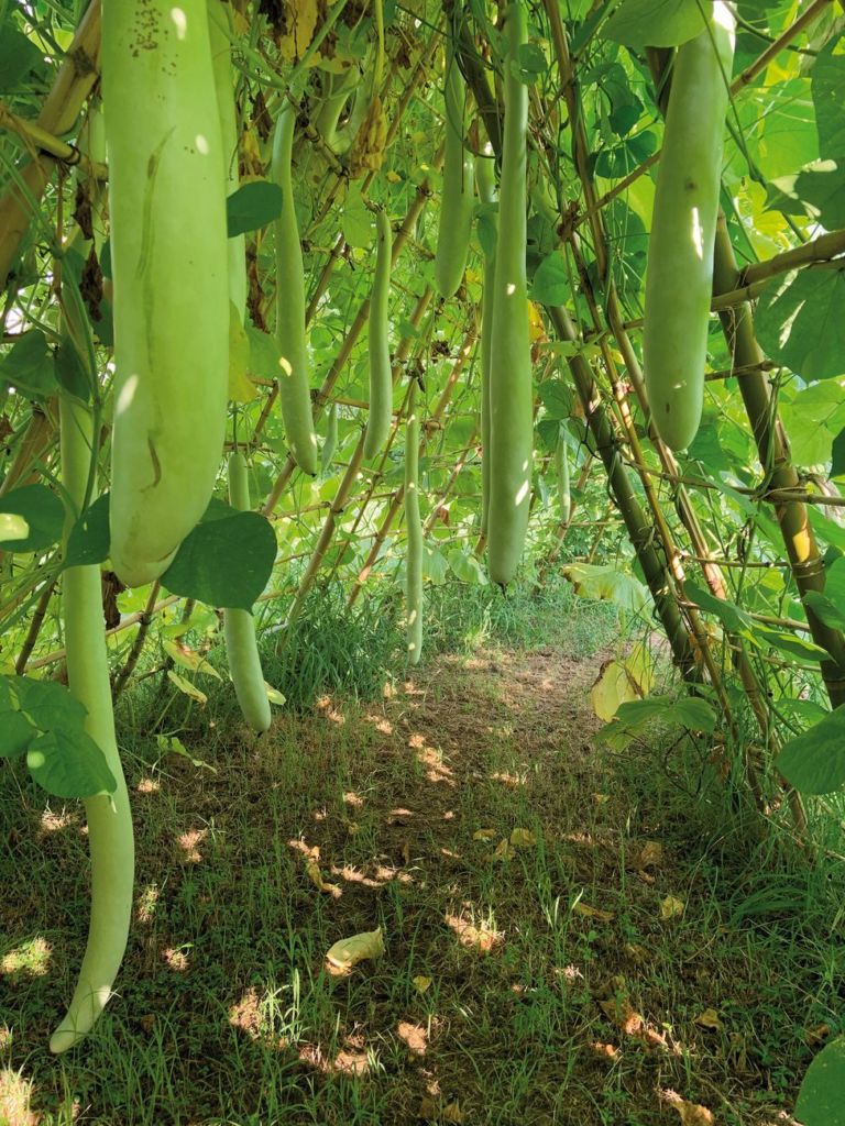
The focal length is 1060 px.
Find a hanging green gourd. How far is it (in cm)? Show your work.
Pixel: (99, 728)
Opposite edges: (77, 404), (90, 1029)
Apparent size = sqrt((90 - 77)^2 + (1029 - 404)^2) = 625 px
Physical size ≈ 75.9 cm
Depth = focal length * physical size / apparent size = 1060 * 75.9 / 625 = 128.7 cm
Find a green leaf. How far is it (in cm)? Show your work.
Pixel: (225, 559)
Opposite edges: (174, 594), (270, 523)
Apparent size = sqrt((270 - 174)^2 + (594 - 523)^2) = 119 px
Physical size ≈ 12.0 cm
Depth = focal length * physical size / apparent size = 1060 * 12.0 / 119 = 106.9 cm
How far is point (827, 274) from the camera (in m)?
1.116
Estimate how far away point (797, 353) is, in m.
1.184
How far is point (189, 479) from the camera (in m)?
0.648
